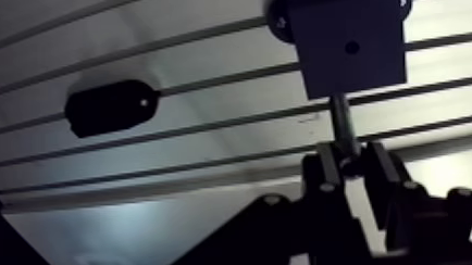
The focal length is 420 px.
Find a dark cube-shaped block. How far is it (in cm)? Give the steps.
Position in the image: (346, 21)
Edges: (294, 37), (401, 18)
Apparent size = √((401 - 294)² + (37 - 18)²) = 109 px
True size ≈ 7.2 cm
Depth = focal length · true size / apparent size = 420 · 7.2 / 109 = 27.7 cm
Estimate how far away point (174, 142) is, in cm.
42.7
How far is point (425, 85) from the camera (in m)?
0.386
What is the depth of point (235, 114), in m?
0.403
